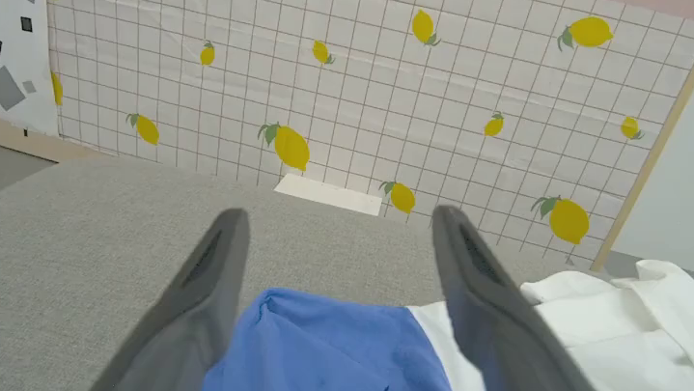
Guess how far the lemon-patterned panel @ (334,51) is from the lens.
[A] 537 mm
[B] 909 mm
[B] 909 mm
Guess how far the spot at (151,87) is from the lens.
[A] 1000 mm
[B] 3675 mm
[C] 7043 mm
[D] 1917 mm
[A] 1000 mm
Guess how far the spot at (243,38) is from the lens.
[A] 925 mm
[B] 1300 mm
[A] 925 mm
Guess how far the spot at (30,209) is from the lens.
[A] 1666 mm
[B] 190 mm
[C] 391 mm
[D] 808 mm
[C] 391 mm
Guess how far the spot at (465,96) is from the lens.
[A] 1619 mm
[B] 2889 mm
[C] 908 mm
[C] 908 mm
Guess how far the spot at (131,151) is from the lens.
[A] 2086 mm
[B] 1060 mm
[B] 1060 mm
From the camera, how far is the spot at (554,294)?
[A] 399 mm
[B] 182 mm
[A] 399 mm
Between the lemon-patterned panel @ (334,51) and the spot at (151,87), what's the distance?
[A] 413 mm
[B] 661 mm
[A] 413 mm
